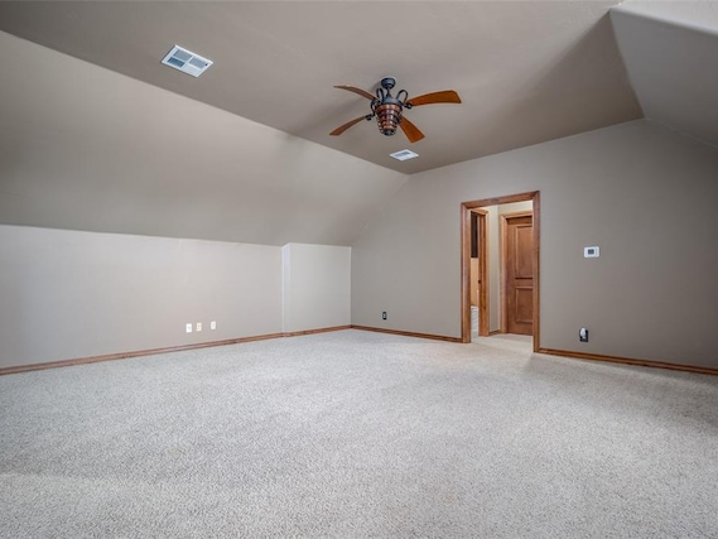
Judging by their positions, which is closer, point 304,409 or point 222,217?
point 304,409

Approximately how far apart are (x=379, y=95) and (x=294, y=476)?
10.1ft

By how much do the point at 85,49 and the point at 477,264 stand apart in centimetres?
598

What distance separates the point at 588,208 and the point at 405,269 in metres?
2.73

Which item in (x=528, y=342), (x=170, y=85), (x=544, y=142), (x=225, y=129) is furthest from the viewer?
(x=528, y=342)

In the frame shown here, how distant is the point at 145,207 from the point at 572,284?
207 inches

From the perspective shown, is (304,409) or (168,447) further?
(304,409)

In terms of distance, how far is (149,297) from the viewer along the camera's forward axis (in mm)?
4720

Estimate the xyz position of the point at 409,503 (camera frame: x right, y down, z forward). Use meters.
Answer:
(0.22, 1.01, 1.63)

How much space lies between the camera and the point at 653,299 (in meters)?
4.17

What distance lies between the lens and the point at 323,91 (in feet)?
11.4

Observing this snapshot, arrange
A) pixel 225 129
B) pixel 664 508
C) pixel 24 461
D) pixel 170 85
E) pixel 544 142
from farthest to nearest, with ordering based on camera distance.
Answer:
pixel 544 142, pixel 225 129, pixel 170 85, pixel 24 461, pixel 664 508

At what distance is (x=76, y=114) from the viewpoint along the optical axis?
127 inches

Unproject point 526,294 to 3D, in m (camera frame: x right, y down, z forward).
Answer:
(2.95, 0.44, 6.69)

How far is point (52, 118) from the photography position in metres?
3.18

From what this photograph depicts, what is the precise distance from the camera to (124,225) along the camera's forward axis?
4461mm

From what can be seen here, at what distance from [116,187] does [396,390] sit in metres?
3.66

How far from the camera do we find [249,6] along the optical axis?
2.38 meters

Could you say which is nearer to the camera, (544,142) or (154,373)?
(154,373)

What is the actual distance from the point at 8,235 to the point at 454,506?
4843 mm

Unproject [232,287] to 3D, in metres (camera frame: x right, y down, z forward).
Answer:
(-1.90, 0.27, 5.58)

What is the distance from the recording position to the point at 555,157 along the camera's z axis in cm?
483

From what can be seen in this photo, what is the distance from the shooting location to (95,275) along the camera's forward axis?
433 cm
